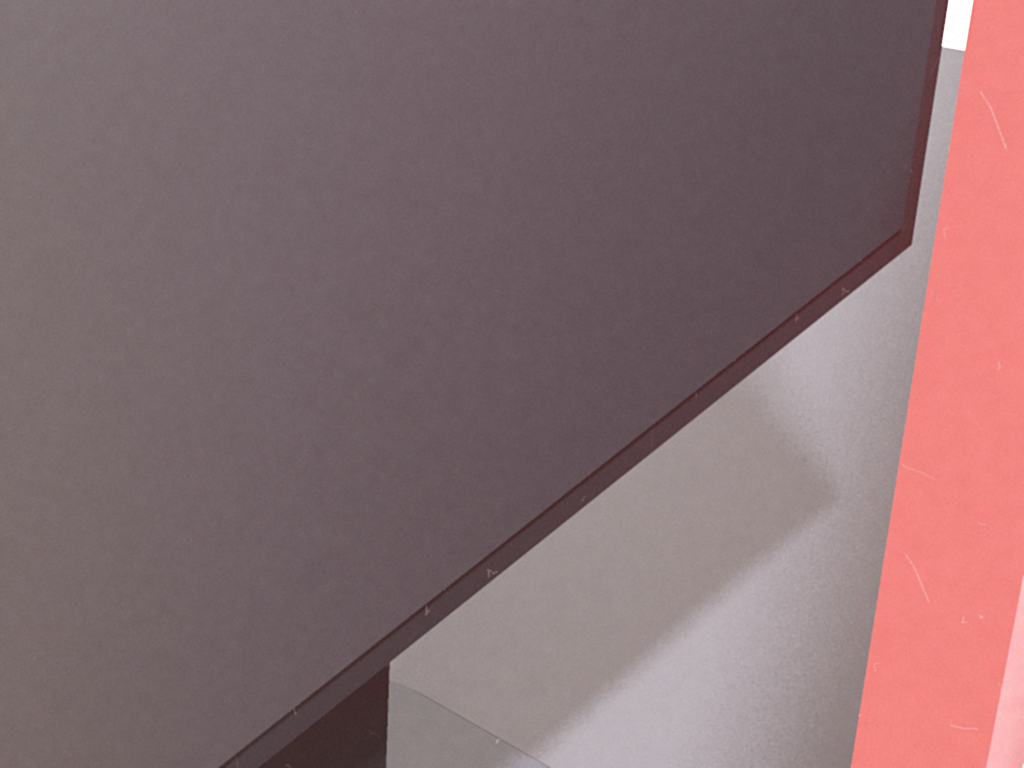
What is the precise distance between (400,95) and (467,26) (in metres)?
0.024

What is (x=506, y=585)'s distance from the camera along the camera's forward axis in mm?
984

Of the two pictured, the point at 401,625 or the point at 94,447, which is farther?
the point at 401,625

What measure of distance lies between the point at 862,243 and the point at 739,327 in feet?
0.212

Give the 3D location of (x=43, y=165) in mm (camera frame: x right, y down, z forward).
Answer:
(-88, -41, 580)

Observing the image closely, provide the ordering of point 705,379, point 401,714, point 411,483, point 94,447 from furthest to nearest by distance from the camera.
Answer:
point 401,714
point 705,379
point 411,483
point 94,447

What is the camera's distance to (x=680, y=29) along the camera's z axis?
75.9 centimetres

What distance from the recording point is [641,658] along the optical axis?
96.0cm

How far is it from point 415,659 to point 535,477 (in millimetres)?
175

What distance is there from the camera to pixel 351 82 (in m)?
0.652

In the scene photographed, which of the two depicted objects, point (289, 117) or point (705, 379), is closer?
point (289, 117)

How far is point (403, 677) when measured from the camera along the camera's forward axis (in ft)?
3.107

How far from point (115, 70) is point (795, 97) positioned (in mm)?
284

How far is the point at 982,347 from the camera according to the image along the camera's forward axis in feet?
1.390

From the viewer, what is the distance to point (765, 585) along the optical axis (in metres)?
0.991

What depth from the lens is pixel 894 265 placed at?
114.0 centimetres

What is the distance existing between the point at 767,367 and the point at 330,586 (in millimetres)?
382

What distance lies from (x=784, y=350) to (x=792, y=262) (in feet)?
0.748

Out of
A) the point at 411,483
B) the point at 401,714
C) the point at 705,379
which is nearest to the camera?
the point at 411,483

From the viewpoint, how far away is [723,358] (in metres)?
0.856

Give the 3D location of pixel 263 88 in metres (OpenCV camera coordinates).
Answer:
(-0.050, -0.060, 0.627)

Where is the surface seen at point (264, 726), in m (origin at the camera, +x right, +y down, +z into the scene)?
(-0.058, 0.081, 0.733)

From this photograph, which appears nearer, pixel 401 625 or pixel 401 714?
pixel 401 625
